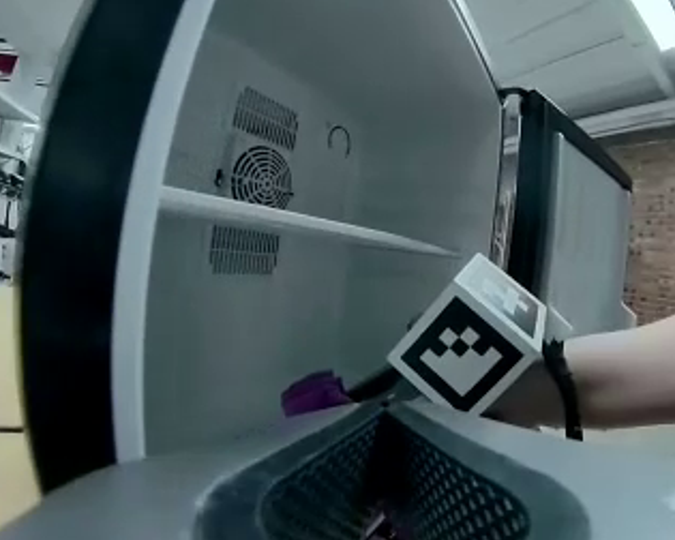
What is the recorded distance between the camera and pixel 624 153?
2.276 meters

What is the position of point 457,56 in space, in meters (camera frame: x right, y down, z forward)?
(0.113, -0.209, 0.264)

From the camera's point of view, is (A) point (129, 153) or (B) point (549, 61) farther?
(B) point (549, 61)

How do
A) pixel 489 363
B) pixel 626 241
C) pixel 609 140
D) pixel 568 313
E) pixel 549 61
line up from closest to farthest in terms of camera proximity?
pixel 489 363
pixel 568 313
pixel 626 241
pixel 549 61
pixel 609 140

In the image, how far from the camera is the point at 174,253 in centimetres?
28.8

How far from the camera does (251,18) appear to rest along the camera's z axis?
0.248m

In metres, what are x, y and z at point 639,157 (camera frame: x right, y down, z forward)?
(2.790, -1.034, 2.145)

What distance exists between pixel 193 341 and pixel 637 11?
2.360m

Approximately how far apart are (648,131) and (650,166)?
1.143 ft

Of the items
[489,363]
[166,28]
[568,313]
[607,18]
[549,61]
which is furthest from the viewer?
[549,61]

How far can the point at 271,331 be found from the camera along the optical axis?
1.284 ft

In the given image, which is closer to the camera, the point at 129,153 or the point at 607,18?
the point at 129,153

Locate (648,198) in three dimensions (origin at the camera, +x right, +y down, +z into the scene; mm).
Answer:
(2781, -623, 2098)

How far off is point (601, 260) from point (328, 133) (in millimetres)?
500

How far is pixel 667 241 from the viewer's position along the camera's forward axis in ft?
6.381

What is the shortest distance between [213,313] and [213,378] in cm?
7.0

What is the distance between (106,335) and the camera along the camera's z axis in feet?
0.242

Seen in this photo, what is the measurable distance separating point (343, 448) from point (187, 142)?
0.947 ft

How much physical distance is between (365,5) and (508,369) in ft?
0.946

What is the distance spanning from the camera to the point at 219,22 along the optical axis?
255mm

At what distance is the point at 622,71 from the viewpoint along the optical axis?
1.840 metres

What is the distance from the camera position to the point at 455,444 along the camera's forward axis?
0.254 ft

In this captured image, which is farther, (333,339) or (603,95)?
(603,95)
